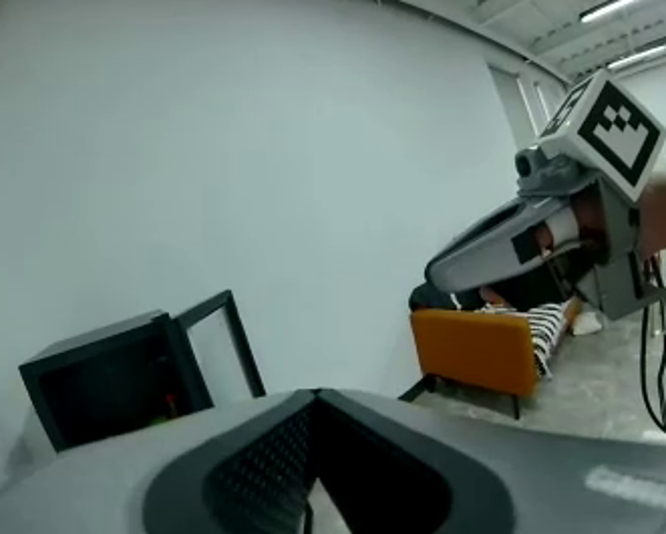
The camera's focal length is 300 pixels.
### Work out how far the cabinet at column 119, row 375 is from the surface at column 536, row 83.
5.7 meters

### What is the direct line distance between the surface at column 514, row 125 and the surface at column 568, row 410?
3.0 meters

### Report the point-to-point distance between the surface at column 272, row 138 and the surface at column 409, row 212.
0.9 meters

